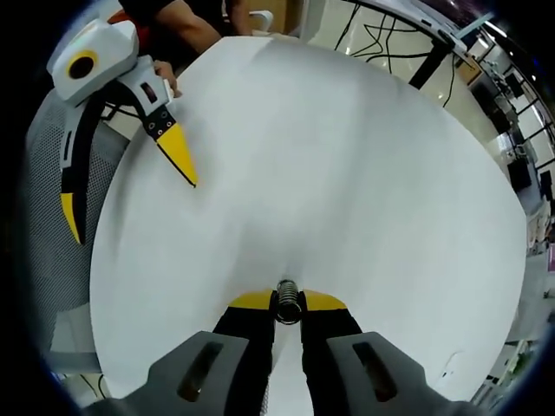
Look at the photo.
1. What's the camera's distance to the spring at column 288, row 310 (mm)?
93
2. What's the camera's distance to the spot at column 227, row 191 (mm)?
161
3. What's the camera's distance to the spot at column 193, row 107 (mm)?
181
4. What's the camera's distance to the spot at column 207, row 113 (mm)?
179
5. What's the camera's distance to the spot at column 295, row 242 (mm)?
156
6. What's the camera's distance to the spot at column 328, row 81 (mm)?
199
